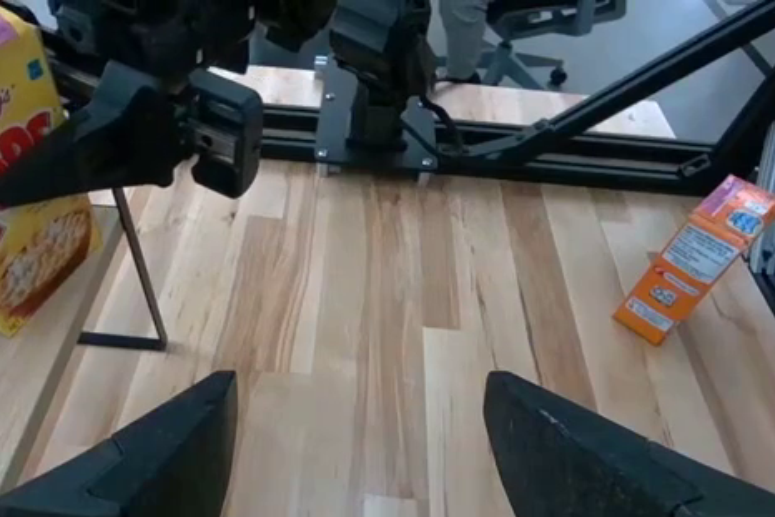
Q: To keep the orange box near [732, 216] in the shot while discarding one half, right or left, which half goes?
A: left
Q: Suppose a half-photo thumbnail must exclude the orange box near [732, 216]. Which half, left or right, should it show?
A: left
